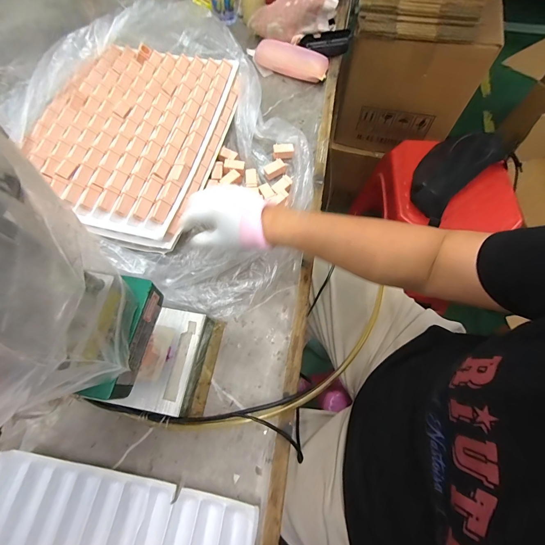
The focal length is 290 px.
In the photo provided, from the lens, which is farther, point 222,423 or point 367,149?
point 367,149

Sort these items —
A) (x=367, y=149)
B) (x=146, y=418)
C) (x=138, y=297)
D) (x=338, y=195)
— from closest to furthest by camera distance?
(x=138, y=297), (x=146, y=418), (x=367, y=149), (x=338, y=195)

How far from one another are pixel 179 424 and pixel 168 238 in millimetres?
253

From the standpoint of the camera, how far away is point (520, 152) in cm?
90.1

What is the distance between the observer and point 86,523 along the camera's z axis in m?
0.334

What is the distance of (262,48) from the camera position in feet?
1.960

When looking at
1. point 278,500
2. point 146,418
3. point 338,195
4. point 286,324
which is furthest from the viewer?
point 338,195

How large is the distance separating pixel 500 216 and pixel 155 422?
80.7 centimetres

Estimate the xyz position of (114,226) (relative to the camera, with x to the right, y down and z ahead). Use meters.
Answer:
(-0.232, -0.067, 0.430)

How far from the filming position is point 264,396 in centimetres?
38.6

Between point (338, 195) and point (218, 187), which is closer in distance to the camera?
point (218, 187)

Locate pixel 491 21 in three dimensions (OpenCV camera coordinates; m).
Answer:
(0.447, -0.512, 0.599)

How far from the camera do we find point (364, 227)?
0.351 m

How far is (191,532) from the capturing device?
32.8cm

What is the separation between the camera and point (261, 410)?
13.79 inches

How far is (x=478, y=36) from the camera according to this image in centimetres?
61.3

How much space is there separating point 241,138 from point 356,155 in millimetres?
560

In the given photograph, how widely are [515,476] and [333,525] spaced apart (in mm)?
278

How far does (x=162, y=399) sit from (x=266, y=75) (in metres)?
0.640

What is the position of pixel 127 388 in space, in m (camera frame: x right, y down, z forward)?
(-0.115, 0.092, 0.234)

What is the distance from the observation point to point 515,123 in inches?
46.79

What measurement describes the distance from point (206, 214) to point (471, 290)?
31.4 cm

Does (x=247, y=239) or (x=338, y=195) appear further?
(x=338, y=195)
